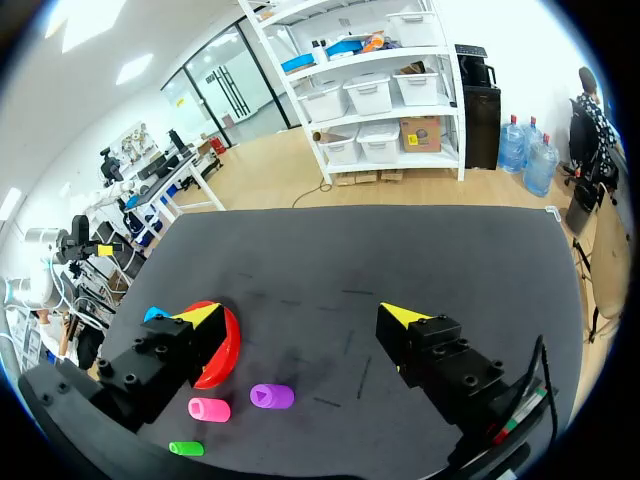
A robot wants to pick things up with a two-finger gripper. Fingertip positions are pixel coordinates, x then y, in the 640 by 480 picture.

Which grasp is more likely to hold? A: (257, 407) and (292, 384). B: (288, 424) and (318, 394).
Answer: A

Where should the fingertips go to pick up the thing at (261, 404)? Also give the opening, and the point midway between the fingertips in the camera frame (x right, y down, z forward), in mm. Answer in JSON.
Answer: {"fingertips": [[274, 377], [274, 415]], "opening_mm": 55, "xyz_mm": [-42, 204, 204]}

